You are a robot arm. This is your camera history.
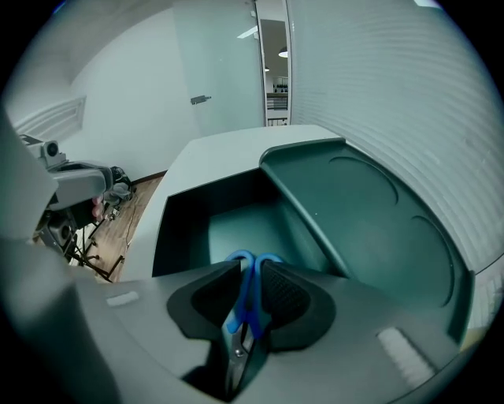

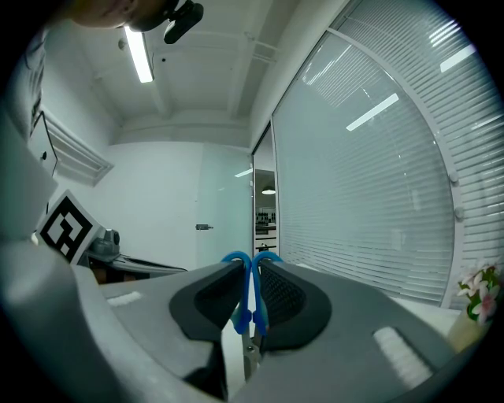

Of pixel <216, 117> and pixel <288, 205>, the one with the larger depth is pixel <216, 117>.
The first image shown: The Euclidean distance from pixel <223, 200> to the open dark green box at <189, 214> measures 5.2cm.
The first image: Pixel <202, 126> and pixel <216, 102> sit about 38.1cm from each other.
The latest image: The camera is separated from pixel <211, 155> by 202.4cm.
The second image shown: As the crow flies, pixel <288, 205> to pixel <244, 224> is 118.2cm.
